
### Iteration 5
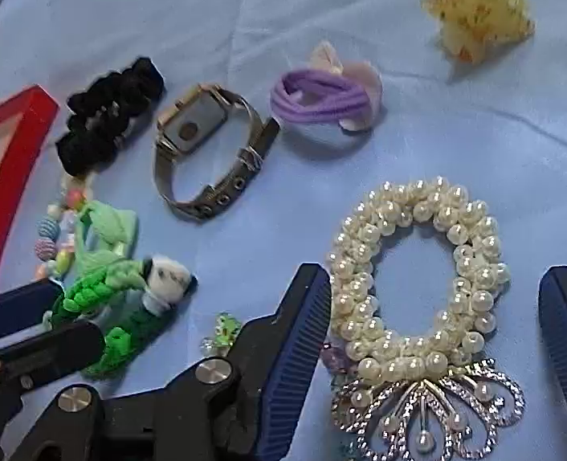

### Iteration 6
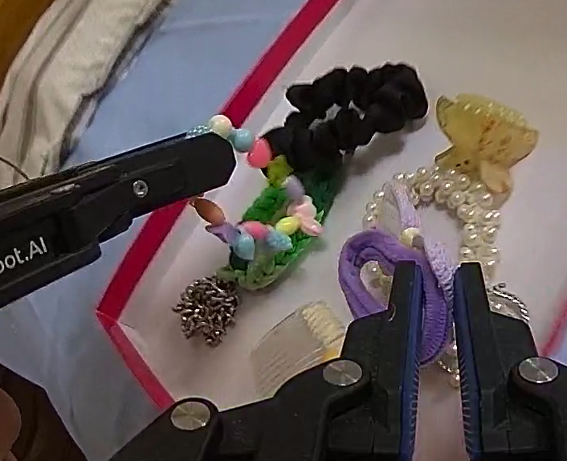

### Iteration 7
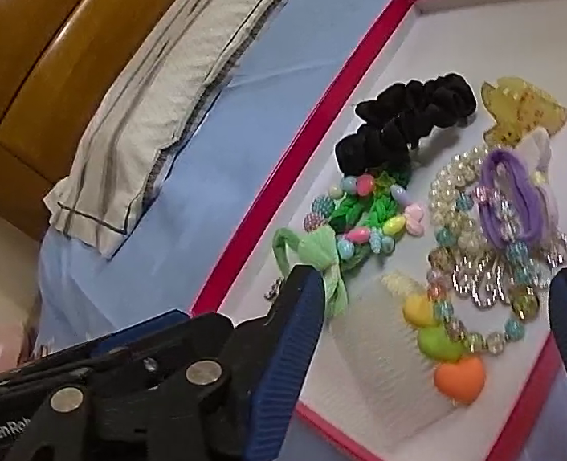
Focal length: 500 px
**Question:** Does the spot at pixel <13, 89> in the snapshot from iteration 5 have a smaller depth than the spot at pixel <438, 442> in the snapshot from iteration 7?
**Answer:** no

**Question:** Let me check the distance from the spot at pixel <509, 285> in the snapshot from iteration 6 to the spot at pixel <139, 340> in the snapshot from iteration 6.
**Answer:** 204 millimetres

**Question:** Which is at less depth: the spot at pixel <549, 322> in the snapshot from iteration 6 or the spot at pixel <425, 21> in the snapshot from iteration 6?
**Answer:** the spot at pixel <549, 322> in the snapshot from iteration 6

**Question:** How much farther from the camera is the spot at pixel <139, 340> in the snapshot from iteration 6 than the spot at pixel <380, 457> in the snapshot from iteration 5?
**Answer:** 147 millimetres

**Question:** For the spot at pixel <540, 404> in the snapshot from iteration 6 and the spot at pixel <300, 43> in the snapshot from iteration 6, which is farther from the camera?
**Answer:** the spot at pixel <300, 43> in the snapshot from iteration 6

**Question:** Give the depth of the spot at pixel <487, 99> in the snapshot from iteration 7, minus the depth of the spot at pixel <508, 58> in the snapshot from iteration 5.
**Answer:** 45 millimetres

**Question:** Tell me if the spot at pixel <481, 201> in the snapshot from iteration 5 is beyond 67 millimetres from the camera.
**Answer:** yes

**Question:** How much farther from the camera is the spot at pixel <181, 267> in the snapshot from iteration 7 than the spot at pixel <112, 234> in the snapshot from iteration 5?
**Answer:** 193 millimetres

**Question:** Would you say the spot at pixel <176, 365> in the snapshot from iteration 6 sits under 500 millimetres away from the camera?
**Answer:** yes

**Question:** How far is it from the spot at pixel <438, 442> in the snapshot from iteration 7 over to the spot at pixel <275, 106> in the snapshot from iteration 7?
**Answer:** 338 millimetres

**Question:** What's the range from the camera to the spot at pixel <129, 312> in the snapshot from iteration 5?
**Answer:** 204 millimetres

